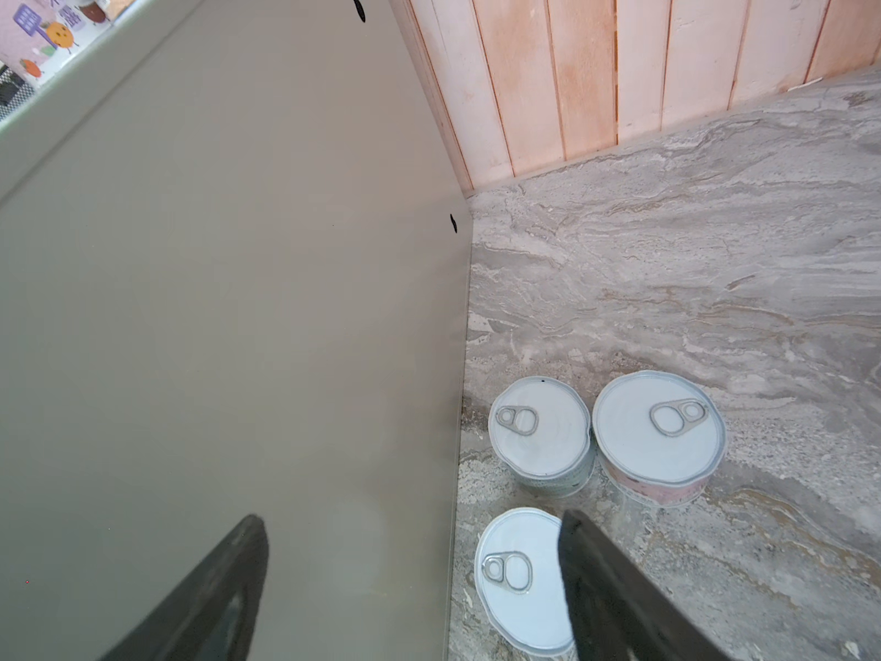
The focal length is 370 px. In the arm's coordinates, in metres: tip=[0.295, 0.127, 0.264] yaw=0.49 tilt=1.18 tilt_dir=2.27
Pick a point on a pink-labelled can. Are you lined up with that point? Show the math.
Pink-labelled can: pixel (657, 418)
Going straight down, the gripper lands at: (540, 591)
Gap right in the picture: about 0.098 m
Gap up in the picture: about 0.087 m
Picture right, in the arm's axes = (cos(yaw), sin(yaw)) = (cos(0.49), sin(0.49)) = (0.882, 0.471)
Picture up, in the arm's axes = (-sin(yaw), cos(yaw)) = (-0.471, 0.882)
Move = gap right * picture right + gap up * picture up = 0.098 * (0.882, 0.471) + 0.087 * (-0.471, 0.882) = (0.045, 0.123) m
Goal = tip + move = (0.295, 0.127) + (0.045, 0.123) = (0.340, 0.250) m
Length of the move = sqrt(0.045^2 + 0.123^2) = 0.131 m
Lined up (within 0.02 m)? 0.131 >= 0.02, so no
